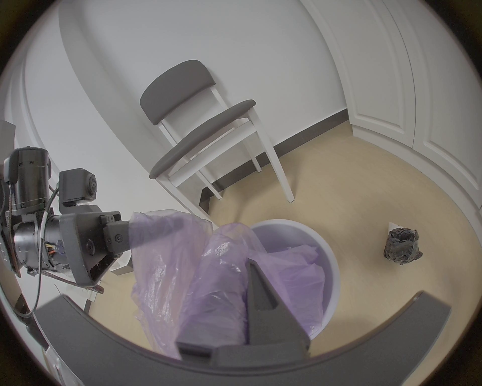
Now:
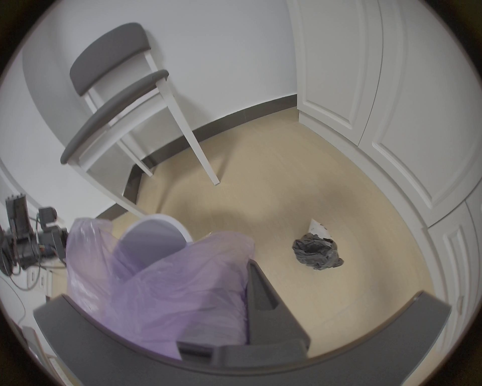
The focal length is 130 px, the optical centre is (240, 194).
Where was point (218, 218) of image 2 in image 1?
hidden
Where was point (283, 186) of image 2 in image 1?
[357, 196]
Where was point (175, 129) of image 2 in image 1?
[243, 155]
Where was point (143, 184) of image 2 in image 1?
[212, 206]
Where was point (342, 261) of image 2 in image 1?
[421, 254]
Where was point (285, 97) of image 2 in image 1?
[335, 115]
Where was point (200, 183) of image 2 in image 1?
[275, 201]
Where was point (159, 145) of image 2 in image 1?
[227, 171]
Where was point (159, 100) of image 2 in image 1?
[248, 126]
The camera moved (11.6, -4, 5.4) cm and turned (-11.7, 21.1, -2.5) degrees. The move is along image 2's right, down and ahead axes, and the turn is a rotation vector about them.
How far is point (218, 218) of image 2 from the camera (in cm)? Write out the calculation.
Same point in image 1: hidden, so can't triangulate
Estimated depth: about 45.6 cm
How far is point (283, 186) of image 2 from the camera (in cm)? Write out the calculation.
Same point in image 1: (357, 196)
Lens distortion: too large to triangulate
Estimated depth: about 46.9 cm
